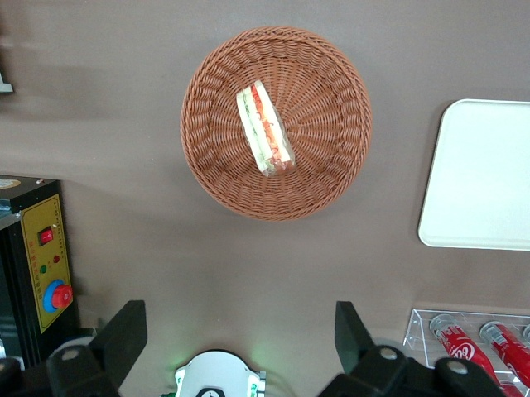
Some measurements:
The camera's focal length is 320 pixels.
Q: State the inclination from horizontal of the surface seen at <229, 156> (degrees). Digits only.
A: 1
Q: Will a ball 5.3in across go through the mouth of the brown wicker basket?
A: Yes.
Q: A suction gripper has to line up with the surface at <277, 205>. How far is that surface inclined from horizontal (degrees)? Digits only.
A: 55
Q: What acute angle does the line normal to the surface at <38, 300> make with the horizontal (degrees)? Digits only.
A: 2
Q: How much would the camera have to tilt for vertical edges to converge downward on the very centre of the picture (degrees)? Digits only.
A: 18
